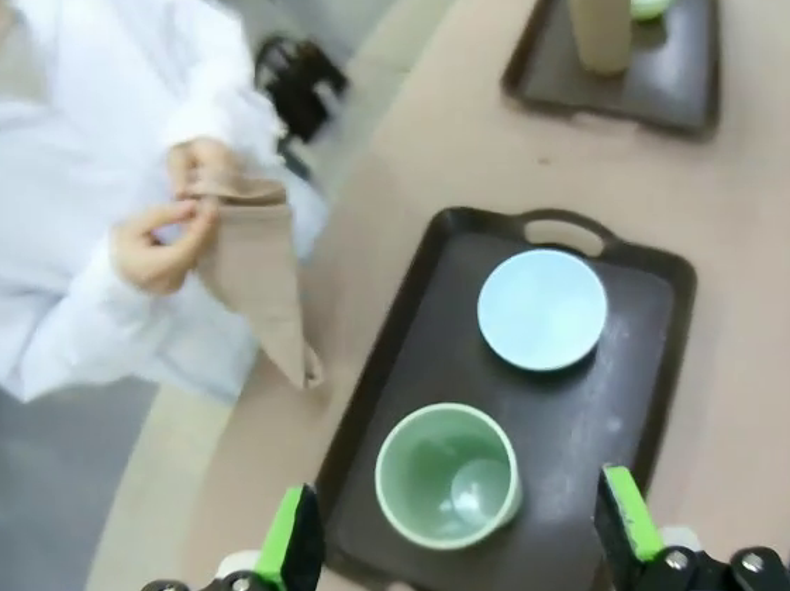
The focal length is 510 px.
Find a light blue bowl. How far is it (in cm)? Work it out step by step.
Pixel: (541, 303)
Endpoints: (478, 310), (607, 310)
Apparent span = 607 - 478 = 129 px
Physical span ≈ 11.5 cm
Distance from the camera = focal length * physical span / apparent span = 510 * 11.5 / 129 = 45.5 cm
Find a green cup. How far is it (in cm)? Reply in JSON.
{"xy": [447, 483], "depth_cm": 43.1}
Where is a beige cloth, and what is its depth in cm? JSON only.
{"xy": [249, 268], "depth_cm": 44.5}
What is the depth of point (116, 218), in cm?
46.0
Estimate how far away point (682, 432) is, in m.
0.417
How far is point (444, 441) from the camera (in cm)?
36.7
